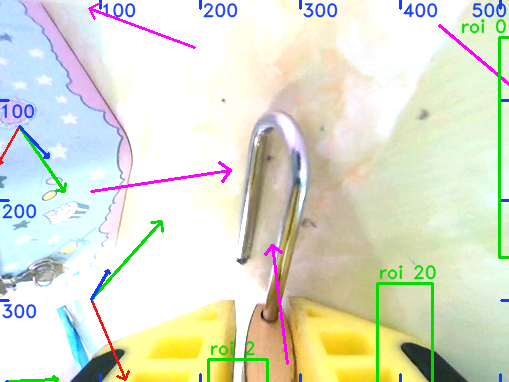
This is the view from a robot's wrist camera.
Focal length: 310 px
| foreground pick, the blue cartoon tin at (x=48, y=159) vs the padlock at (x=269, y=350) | The padlock |
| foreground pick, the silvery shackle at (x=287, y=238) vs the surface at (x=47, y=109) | The silvery shackle at (x=287, y=238) |
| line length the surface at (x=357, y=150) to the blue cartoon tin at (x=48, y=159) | 115 mm |
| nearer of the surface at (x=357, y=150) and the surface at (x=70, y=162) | The surface at (x=357, y=150) |
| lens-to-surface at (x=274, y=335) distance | 80 mm |
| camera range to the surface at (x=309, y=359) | 61 mm |
